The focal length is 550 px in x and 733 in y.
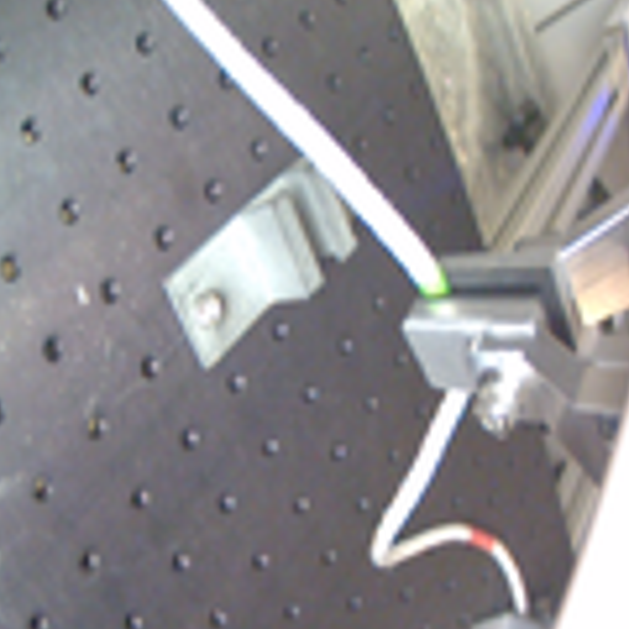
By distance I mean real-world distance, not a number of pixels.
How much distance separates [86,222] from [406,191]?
15.5 cm

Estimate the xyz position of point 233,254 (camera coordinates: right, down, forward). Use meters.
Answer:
(-0.031, -0.017, 0.207)

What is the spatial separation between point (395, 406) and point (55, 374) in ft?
0.509

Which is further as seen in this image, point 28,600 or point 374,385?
point 374,385

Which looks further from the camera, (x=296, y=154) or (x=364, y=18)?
(x=364, y=18)

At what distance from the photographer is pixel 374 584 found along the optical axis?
0.817 ft

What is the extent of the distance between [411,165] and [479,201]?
274mm

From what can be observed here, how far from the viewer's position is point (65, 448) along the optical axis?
169 millimetres

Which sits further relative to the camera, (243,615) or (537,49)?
(537,49)

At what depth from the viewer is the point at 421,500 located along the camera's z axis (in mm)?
268

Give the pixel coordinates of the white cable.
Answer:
(327, 154)

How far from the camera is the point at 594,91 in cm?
45.3

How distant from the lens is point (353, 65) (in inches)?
9.80

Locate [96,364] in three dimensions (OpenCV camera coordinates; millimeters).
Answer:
(-74, 13, 177)

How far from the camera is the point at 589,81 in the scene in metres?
0.477

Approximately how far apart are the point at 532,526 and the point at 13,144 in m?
0.332

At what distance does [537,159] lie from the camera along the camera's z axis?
0.421m

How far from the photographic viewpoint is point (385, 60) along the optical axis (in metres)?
0.261

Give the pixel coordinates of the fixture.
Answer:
[254,275]
